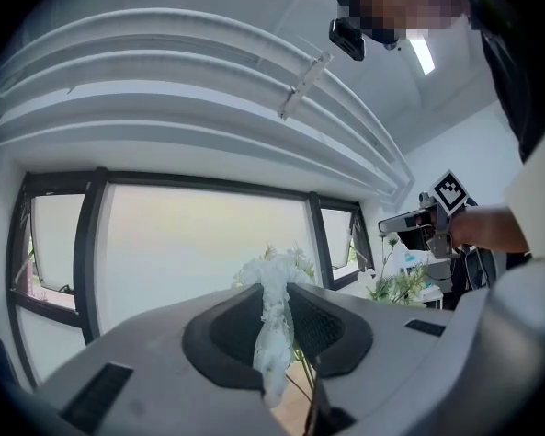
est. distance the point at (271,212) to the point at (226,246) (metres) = 0.435
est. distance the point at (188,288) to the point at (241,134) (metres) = 0.939
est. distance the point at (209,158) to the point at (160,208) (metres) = 0.425
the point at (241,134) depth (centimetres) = 74.0
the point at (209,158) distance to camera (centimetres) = 66.8
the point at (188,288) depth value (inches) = 26.1
